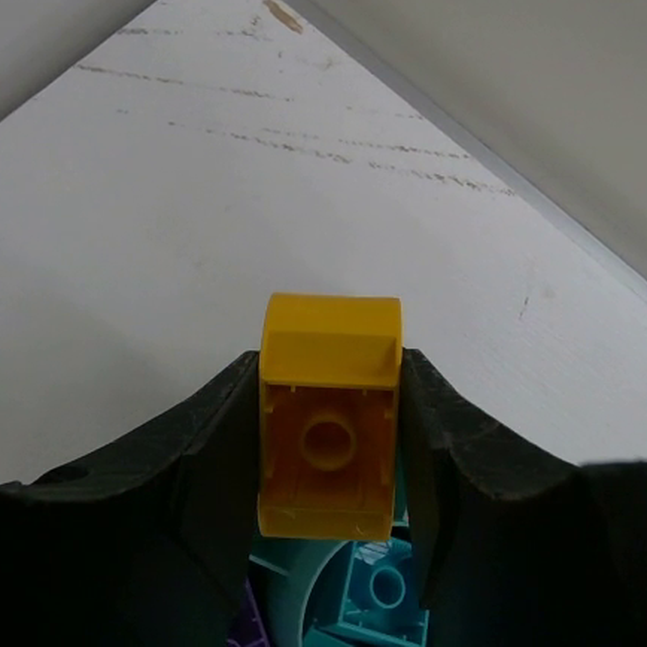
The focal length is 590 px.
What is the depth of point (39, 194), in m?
0.294
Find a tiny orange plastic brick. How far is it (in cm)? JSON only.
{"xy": [333, 349], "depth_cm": 13.0}
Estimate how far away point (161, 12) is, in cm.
34.6
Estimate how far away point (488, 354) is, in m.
0.348
